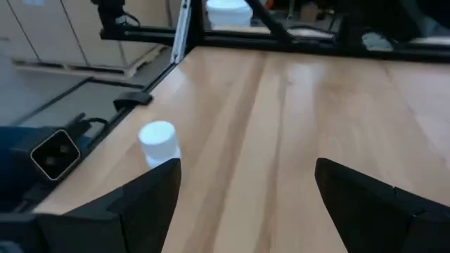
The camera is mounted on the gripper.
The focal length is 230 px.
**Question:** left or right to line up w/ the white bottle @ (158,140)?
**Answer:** left

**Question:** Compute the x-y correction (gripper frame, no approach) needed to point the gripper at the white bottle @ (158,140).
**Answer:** 0.071 m left / 0.027 m down

